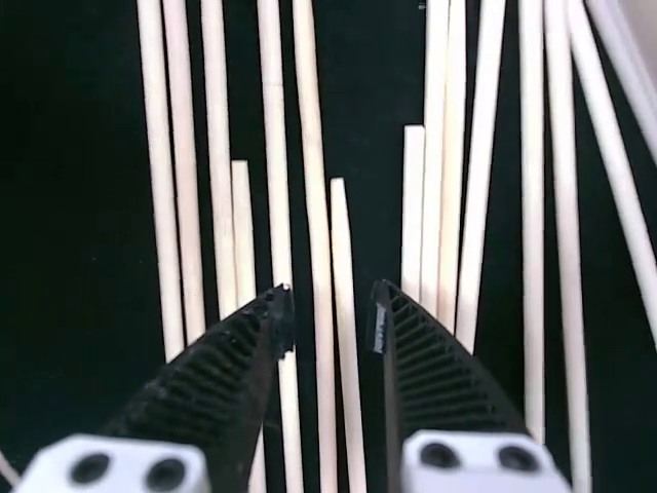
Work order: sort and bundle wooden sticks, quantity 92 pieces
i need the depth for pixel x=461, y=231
14.3 cm

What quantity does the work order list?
The work order lists 92 pieces.

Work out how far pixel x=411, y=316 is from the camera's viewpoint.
11.7 cm

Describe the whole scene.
Many long, thin, pale sticks lie roughly lengthwise against a dark background, some close together and others spaced apart. Two dark, ribbed gripper fingers with white bases reach in from the bottom of the view. A pale shape is partly visible in the top right corner.

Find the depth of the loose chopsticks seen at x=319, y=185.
13.7 cm

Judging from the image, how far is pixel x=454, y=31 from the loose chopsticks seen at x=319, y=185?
5.6 cm

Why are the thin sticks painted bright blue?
The sticks aren't blue; they are a pale, whitish wood colour.

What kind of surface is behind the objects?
A plain, very dark surface

